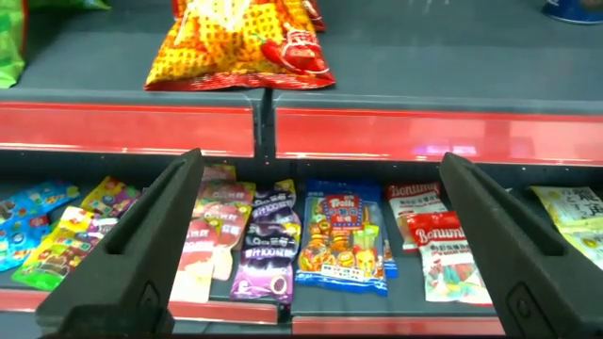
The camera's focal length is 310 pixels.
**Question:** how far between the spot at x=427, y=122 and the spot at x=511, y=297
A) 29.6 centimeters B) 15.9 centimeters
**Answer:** B)

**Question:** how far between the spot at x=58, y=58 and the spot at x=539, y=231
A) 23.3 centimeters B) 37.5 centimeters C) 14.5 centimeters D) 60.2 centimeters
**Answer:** B)

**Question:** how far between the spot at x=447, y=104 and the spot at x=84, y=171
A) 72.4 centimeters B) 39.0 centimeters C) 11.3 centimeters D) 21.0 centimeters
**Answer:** A)

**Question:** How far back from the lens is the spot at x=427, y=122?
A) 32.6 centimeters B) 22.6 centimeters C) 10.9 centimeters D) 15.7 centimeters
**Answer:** B)

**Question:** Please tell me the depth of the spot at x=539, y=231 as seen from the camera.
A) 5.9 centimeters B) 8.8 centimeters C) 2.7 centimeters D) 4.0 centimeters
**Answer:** B)

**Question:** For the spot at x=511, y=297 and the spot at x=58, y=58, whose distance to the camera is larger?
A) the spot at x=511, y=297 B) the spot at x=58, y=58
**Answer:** B)

